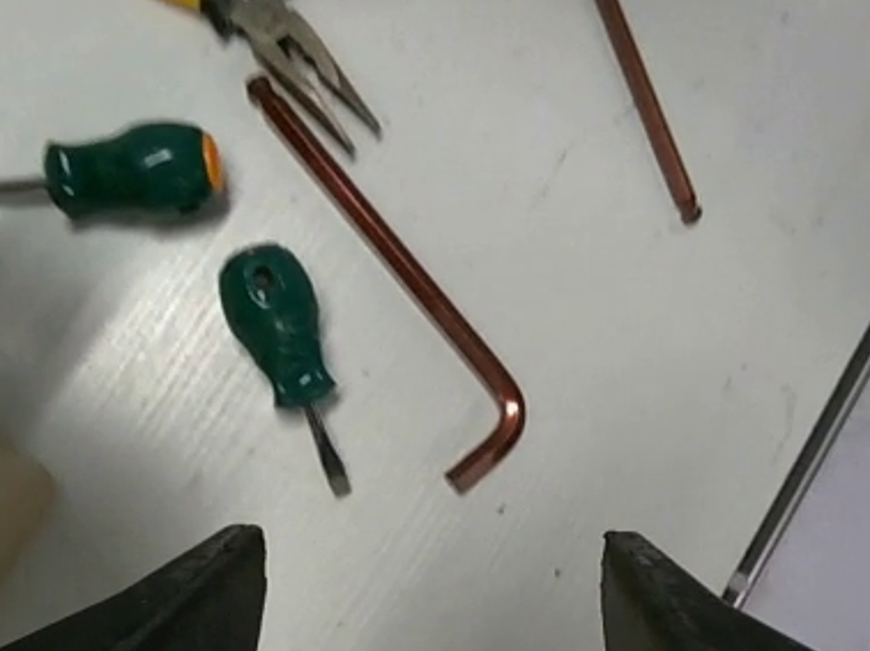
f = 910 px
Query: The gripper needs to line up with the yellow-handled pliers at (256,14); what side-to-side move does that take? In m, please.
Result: 0.076m to the left
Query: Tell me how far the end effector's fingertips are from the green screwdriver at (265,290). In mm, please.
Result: 202mm
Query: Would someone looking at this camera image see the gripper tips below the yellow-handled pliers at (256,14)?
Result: yes
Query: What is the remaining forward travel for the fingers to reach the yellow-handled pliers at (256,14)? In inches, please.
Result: 10.6in
